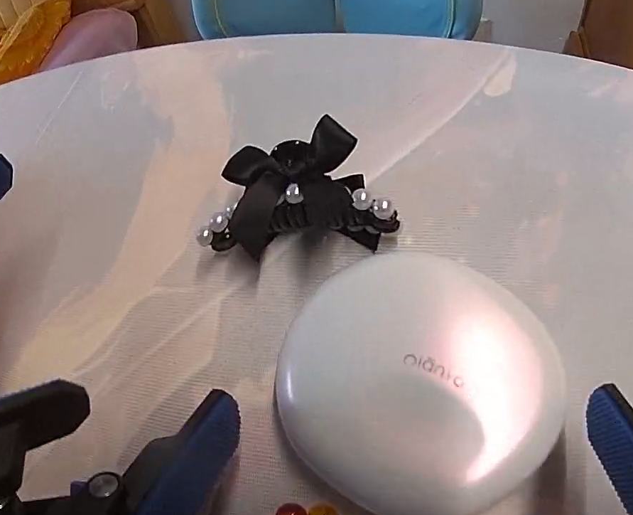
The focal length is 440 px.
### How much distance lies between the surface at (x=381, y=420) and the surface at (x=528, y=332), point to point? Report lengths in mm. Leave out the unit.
47

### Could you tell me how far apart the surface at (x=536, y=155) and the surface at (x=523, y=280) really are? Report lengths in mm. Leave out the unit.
62

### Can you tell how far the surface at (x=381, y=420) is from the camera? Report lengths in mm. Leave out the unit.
106

